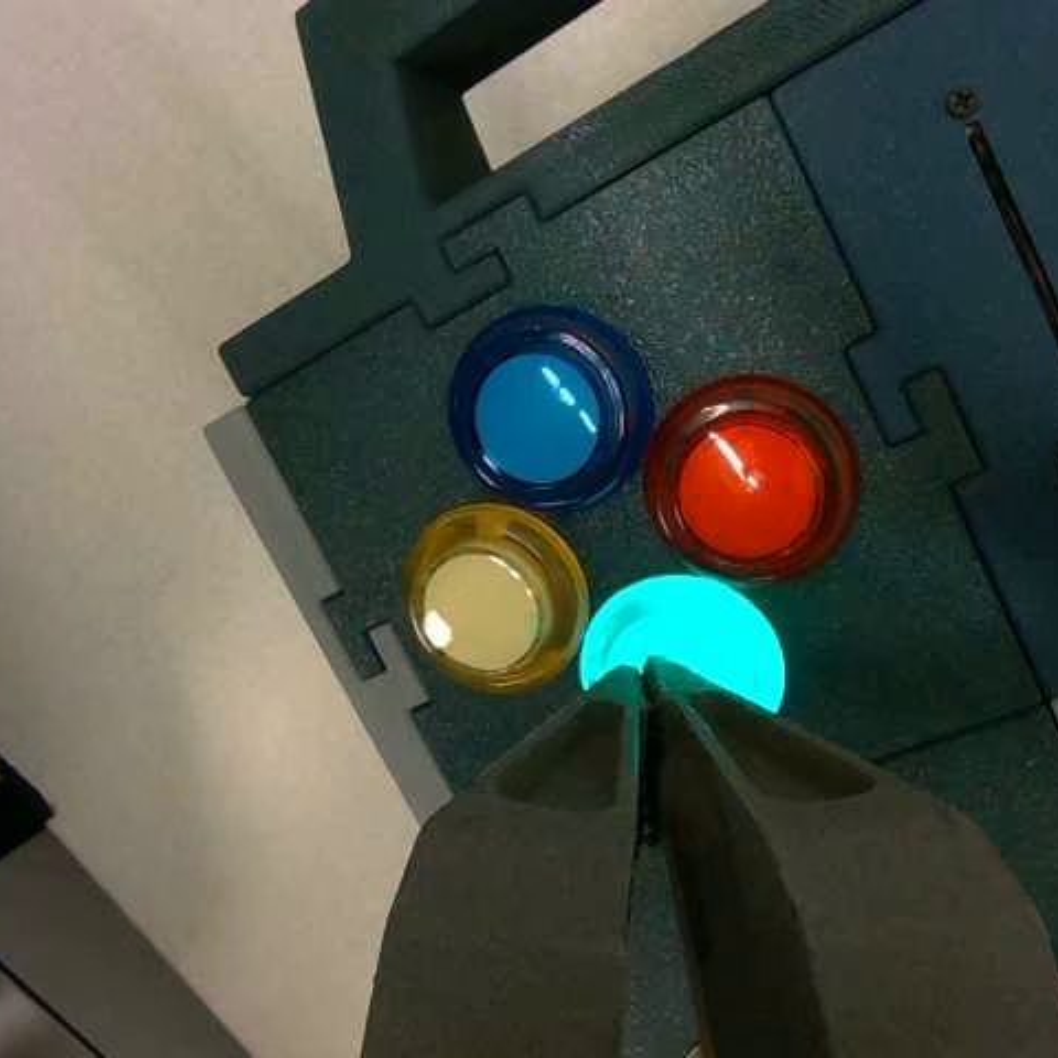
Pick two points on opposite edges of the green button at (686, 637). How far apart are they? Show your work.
Actual size ~ 3.1 cm
Edge pixels: (589, 624), (782, 650)
Size in the image = sqrt((782 - 589)**2 + (650 - 624)**2) = 195 px
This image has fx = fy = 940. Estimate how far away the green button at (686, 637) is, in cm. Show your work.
Depth = focal length * actual size / size in the image = 940 * 3.1 / 195 = 14.9 cm
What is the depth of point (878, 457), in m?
0.139
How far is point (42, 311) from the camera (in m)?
0.270
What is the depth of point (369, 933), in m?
0.295
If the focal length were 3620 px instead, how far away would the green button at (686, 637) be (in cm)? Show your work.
Depth = focal length * actual size / size in the image = 3620 * 3.1 / 195 = 57.5 cm
